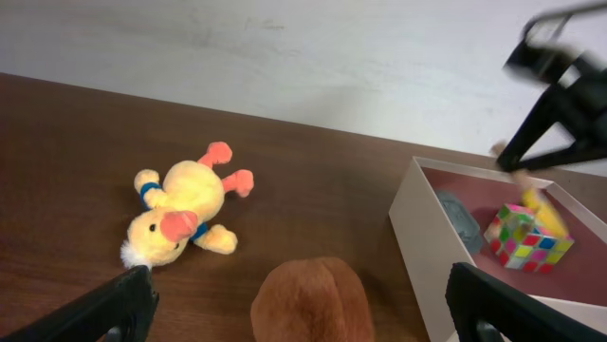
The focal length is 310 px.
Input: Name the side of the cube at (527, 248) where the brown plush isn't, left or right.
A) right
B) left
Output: A
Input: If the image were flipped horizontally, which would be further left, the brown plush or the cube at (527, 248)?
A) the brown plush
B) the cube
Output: B
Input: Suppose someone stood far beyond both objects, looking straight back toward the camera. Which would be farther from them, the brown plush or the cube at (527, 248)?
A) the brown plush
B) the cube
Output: A
